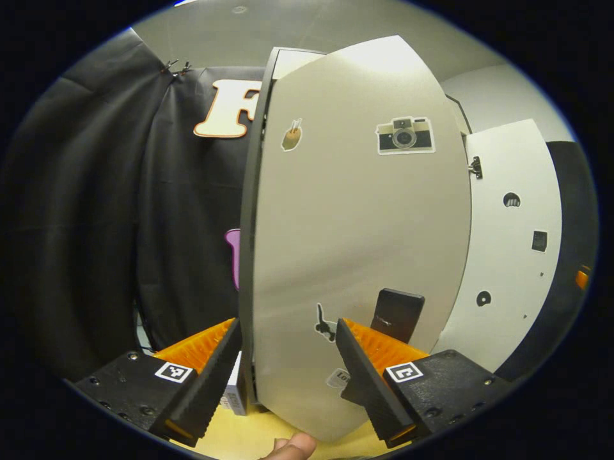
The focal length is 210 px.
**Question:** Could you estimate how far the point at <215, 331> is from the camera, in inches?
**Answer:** The depth is 4.3 inches.

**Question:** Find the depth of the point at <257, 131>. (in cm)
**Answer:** Roughly 26.9 centimetres from the viewpoint.

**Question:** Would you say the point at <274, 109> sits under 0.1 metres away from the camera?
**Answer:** No

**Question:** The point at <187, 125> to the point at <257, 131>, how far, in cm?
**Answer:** That's roughly 49.1 centimetres.

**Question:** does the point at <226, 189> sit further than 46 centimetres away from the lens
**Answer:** Yes

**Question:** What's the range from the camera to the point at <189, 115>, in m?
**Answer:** 0.528 metres from the camera.

